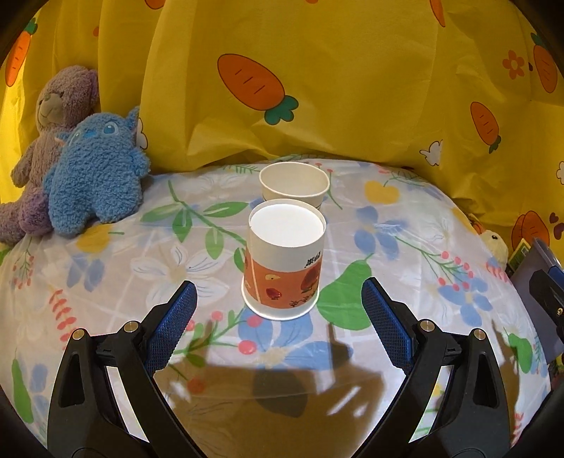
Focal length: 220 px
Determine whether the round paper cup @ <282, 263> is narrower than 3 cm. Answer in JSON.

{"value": false}

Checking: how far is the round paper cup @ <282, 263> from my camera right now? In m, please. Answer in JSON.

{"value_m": 0.134}

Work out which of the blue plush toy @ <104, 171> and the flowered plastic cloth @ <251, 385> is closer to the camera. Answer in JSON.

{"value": "flowered plastic cloth"}

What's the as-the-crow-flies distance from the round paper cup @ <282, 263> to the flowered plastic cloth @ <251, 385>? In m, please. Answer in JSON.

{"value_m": 0.095}

